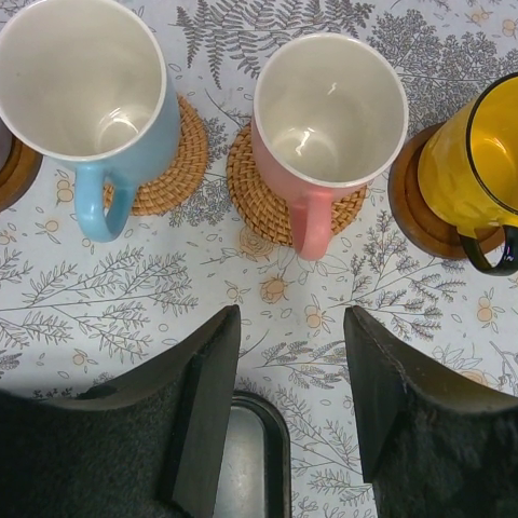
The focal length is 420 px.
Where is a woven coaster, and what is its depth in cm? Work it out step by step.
Pixel: (164, 193)
Edges: (158, 214), (199, 117)
Size in the image = √((199 - 158)² + (214 - 117)²) = 105 px
Real size ≈ 7.8 cm
Depth = focal length · real size / size in the image = 420 · 7.8 / 105 = 31.2 cm
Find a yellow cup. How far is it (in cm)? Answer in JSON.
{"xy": [517, 159], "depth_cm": 31.8}
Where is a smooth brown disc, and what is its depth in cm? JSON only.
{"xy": [423, 227], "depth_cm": 32.2}
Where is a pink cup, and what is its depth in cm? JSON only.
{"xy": [329, 123], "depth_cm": 29.5}
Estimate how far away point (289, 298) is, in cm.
31.7
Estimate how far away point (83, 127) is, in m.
0.277
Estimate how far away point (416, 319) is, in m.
0.328
